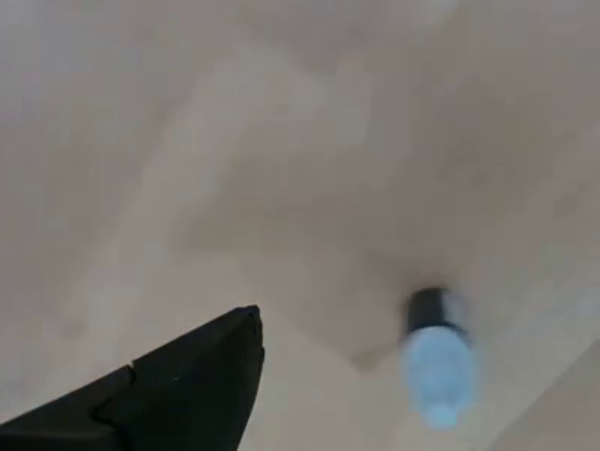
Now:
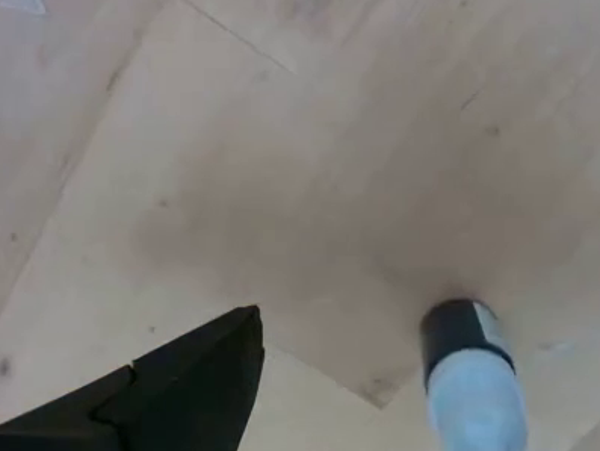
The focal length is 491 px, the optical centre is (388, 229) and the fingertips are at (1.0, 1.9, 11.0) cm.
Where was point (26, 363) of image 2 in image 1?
[93, 329]
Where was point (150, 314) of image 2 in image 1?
[189, 291]
